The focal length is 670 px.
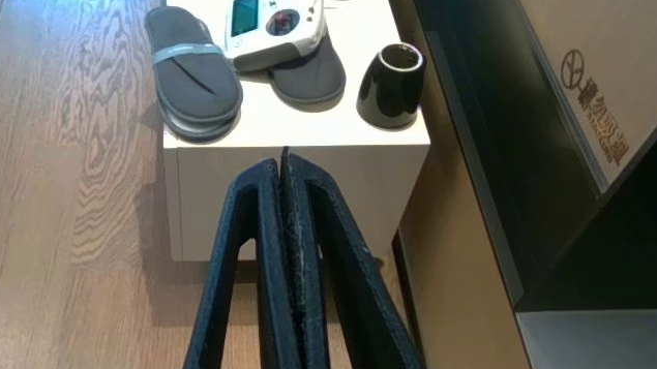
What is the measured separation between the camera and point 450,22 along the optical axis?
3.599 ft

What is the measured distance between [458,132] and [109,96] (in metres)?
0.859

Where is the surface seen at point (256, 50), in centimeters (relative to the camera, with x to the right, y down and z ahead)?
(-11.1, -19.9, 98.1)

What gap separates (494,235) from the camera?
3.008 ft

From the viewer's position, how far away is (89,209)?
129.7 cm

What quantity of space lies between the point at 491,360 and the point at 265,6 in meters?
0.605

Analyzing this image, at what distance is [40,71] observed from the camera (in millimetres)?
1521

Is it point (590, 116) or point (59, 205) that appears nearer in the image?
point (590, 116)

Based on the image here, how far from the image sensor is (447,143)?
42.30 inches

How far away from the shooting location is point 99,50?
1.599 m

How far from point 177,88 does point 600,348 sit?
2.100 ft

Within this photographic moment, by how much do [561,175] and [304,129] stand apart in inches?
13.57

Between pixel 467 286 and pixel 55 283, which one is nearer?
pixel 467 286

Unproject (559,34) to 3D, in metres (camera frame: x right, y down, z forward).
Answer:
(0.250, -0.166, 0.788)

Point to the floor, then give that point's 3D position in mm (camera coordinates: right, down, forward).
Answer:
(49, 247), at (-545, 121, 1227)

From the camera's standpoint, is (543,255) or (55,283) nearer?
(543,255)

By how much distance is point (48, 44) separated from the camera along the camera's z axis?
1588mm

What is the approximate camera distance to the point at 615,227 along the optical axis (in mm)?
743
